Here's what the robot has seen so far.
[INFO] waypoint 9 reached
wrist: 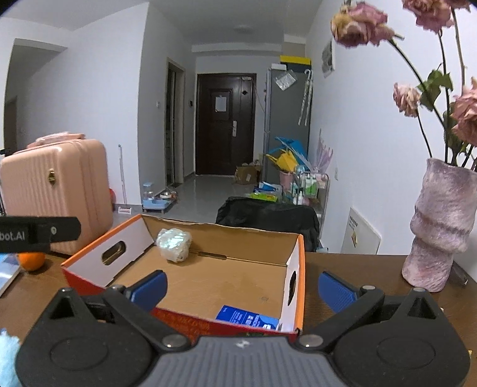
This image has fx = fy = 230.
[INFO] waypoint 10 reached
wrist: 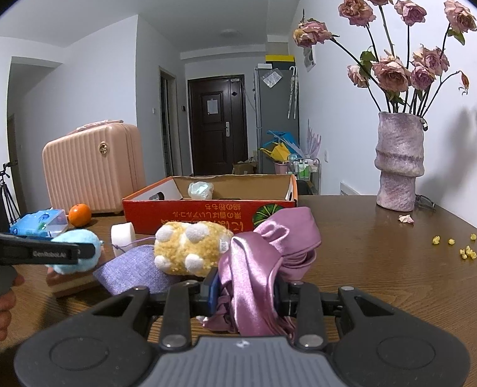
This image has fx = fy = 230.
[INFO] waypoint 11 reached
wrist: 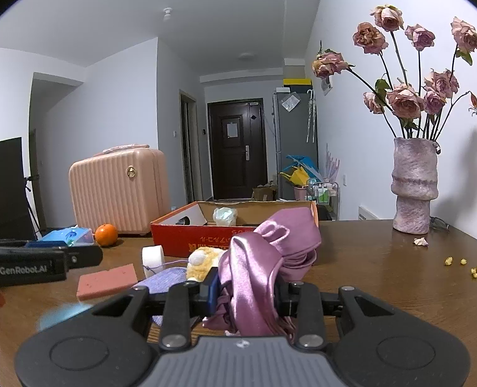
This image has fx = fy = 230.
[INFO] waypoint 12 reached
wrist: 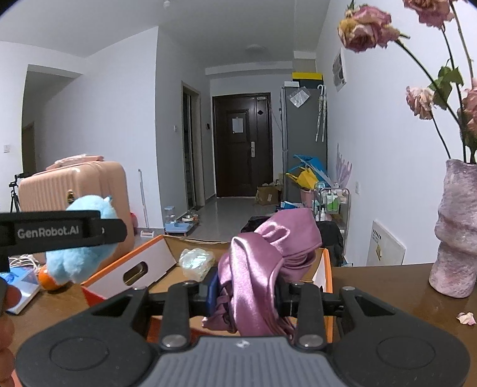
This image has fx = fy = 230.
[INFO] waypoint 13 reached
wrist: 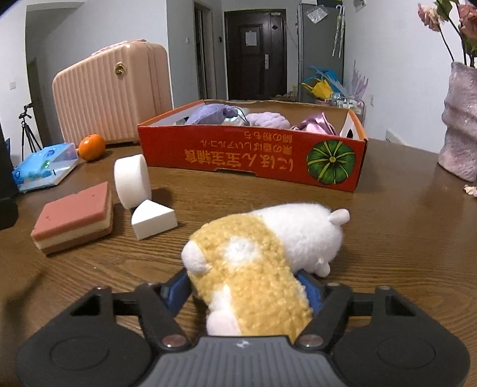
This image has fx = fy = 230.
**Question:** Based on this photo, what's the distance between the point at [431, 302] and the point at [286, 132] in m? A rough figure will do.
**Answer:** ~0.2 metres

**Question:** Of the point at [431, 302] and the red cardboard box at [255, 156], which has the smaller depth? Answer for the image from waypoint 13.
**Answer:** the point at [431, 302]

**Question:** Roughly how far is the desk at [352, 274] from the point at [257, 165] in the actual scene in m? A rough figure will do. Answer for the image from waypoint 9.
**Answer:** ~3.9 metres

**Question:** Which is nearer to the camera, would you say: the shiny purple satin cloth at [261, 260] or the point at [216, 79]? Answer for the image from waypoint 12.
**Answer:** the shiny purple satin cloth at [261, 260]

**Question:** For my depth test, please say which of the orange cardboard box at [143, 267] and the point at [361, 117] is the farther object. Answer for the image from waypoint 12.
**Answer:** the point at [361, 117]

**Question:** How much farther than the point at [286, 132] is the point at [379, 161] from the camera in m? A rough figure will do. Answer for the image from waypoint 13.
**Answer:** ~0.1 metres

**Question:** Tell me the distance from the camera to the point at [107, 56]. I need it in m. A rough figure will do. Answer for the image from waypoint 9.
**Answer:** ~2.2 metres

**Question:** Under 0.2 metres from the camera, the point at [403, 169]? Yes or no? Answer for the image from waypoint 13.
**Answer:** no

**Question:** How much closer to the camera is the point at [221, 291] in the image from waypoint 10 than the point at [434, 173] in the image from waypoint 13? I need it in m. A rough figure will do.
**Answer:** 0.2 metres

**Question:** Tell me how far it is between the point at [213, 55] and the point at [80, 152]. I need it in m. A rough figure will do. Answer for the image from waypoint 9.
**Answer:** ~4.6 metres

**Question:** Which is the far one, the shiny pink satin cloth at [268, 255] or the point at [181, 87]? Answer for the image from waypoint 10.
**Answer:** the point at [181, 87]

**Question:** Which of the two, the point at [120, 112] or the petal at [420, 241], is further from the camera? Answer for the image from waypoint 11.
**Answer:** the point at [120, 112]

